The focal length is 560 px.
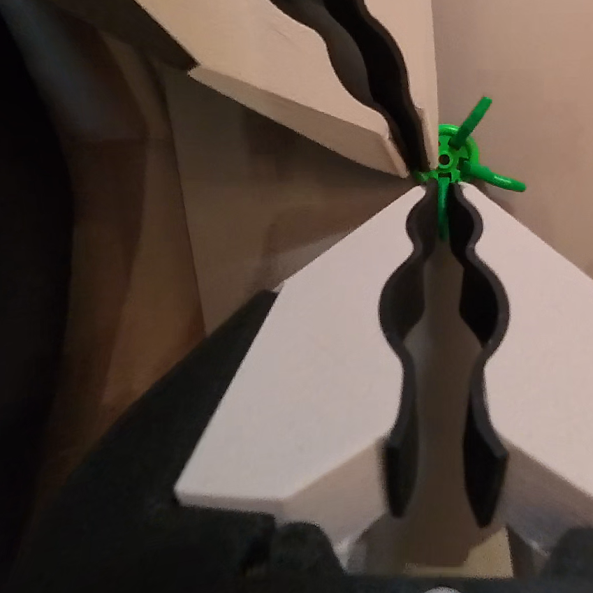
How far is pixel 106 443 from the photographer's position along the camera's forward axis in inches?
3.18

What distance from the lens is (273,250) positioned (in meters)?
0.17

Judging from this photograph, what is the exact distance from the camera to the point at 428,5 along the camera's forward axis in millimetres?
118

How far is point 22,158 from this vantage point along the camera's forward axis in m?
0.19

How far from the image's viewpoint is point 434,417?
0.17 m

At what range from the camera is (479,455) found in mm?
73

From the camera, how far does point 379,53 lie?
12.0 cm
